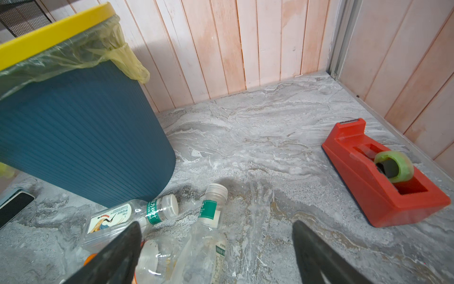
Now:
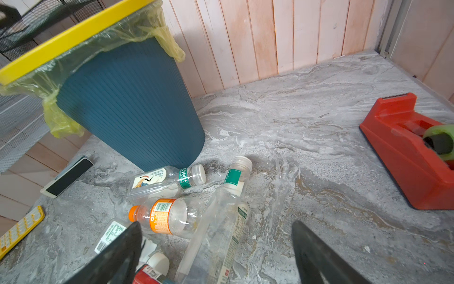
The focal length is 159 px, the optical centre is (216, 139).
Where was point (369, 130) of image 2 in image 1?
[331, 151]
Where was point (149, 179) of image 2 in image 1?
[110, 219]
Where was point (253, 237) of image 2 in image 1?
[233, 274]
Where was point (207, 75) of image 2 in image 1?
[175, 89]
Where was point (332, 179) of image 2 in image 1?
[303, 201]
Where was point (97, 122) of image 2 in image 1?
[34, 163]
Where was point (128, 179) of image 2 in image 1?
[84, 215]
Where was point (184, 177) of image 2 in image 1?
[153, 212]
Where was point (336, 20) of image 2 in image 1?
[294, 44]
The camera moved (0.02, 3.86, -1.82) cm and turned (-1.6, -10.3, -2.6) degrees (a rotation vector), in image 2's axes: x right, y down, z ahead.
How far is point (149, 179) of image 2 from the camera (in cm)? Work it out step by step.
Match in image 1: (110, 219)
Lens distortion: small, but non-square pixels can throw off triangulation
Depth by eye ≈ 33.5 cm
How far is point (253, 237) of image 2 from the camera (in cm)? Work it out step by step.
Match in image 1: (233, 274)
Lens distortion: small, but non-square pixels can throw off triangulation
Depth by eye ≈ 25.4 cm
